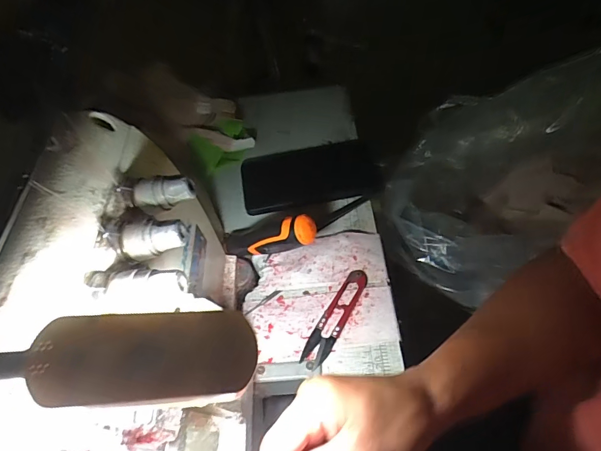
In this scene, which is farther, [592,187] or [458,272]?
[592,187]

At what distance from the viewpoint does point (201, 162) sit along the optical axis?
0.487m

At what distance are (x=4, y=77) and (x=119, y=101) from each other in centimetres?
14.7

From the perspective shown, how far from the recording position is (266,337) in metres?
0.375

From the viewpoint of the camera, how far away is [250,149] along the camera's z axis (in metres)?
0.516

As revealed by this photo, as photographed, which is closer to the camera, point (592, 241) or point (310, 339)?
point (592, 241)

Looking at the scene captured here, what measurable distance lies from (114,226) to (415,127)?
576 millimetres

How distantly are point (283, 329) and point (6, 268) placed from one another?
0.243 metres

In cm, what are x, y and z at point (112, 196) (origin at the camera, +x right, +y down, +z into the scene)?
(-10.8, -1.7, 23.2)

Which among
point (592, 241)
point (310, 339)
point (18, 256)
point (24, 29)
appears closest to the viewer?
point (18, 256)

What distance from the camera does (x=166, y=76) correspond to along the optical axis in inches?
18.02

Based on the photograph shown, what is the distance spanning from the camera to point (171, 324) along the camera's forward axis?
153 mm

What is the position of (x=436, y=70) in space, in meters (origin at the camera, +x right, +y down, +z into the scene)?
(0.194, -0.220, 0.572)

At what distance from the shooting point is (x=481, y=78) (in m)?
0.636

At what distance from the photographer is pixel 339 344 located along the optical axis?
37.1cm

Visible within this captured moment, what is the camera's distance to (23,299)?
174 millimetres

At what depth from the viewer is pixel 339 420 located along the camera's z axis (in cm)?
21.5

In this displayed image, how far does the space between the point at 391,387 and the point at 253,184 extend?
0.305 metres

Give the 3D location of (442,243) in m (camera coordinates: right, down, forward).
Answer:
(0.155, 0.019, 0.438)

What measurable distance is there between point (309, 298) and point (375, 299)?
6.5cm

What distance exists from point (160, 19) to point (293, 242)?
397mm

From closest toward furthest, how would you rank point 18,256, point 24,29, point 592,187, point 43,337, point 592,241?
point 43,337 < point 18,256 < point 592,241 < point 24,29 < point 592,187

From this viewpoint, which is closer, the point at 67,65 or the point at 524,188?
the point at 67,65
